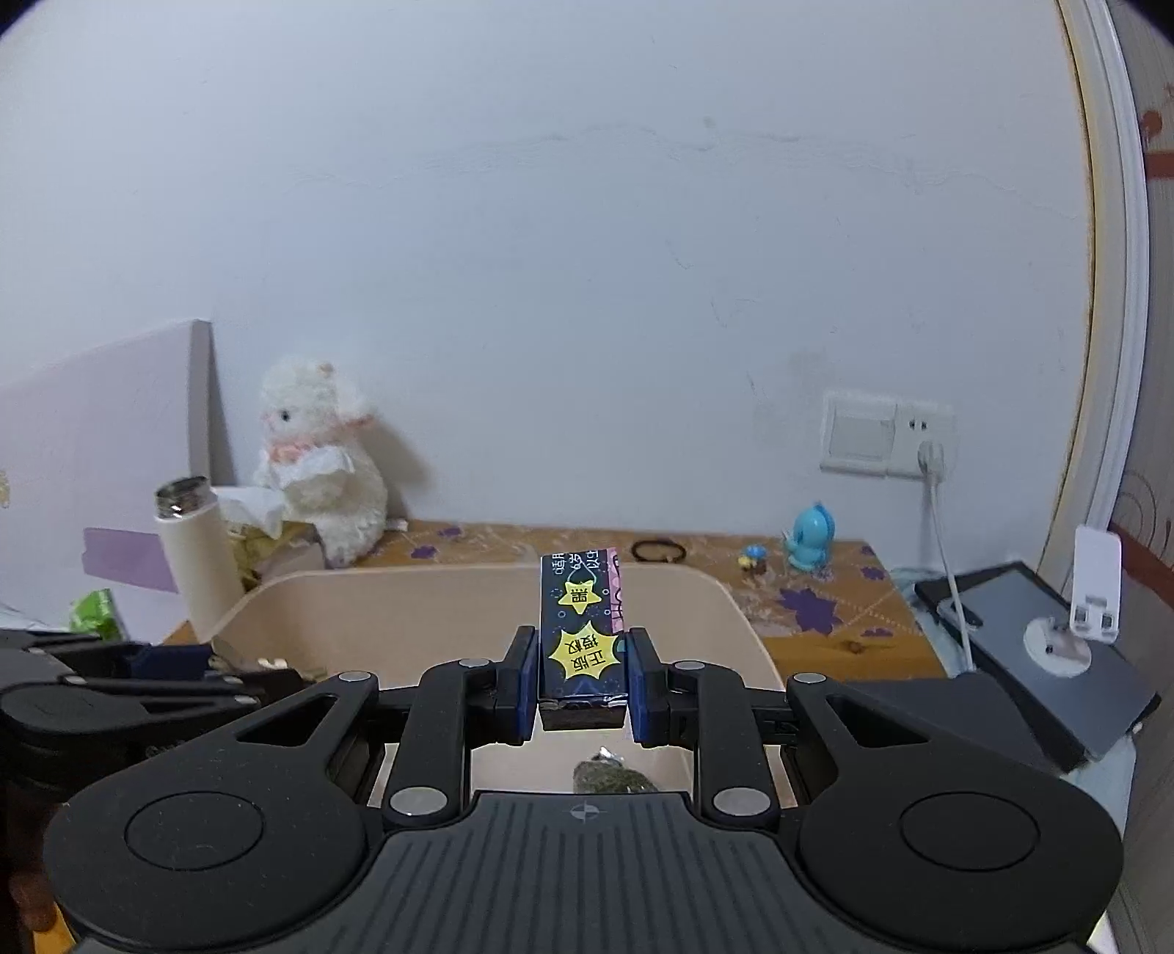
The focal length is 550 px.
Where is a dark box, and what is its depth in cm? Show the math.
Pixel: (585, 680)
Endpoints: (541, 639), (622, 637)
Size in the image = √((622 - 541)² + (639 - 637)²) = 81 px
True size ≈ 1.9 cm
Distance = focal length · true size / size in the image = 550 · 1.9 / 81 = 12.9 cm
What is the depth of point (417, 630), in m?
0.343
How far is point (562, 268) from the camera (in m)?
0.533
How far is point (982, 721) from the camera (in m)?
0.263
